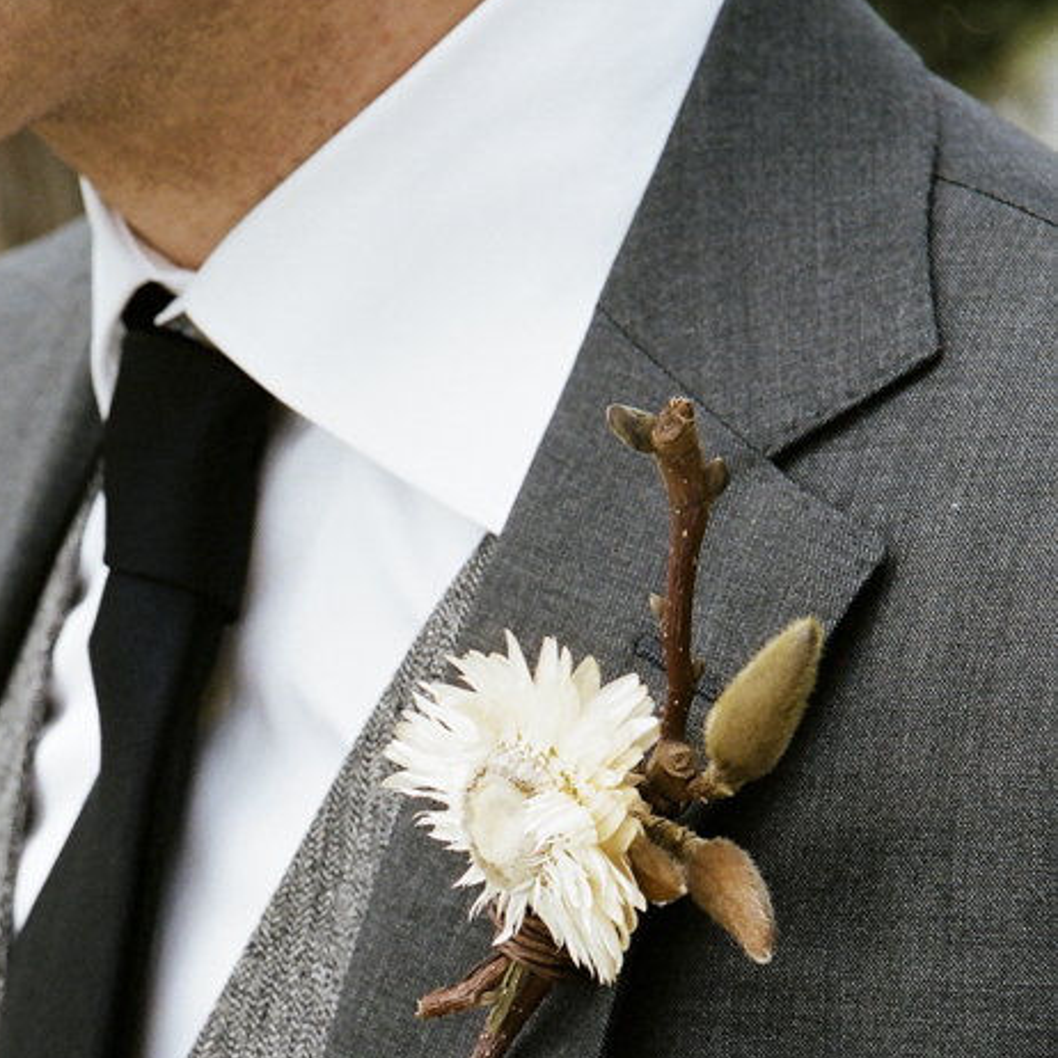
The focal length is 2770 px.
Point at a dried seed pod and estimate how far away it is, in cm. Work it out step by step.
Position in the image: (763, 708)
Endpoints: (713, 795), (814, 617)
Apparent size = √((814 − 713)² + (795 − 617)²) = 205 px
Actual size ≈ 3.8 cm
Depth = focal length × actual size / apparent size = 2770 × 3.8 / 205 = 51.3 cm
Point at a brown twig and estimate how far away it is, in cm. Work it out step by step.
Position in the image: (681, 578)
Endpoints: (676, 399), (676, 807)
Apparent size = 807 − 399 = 408 px
Actual size ≈ 7.4 cm
Depth = focal length × actual size / apparent size = 2770 × 7.4 / 408 = 50.2 cm
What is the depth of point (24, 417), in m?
0.78
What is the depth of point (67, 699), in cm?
71.3
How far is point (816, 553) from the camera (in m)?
0.55
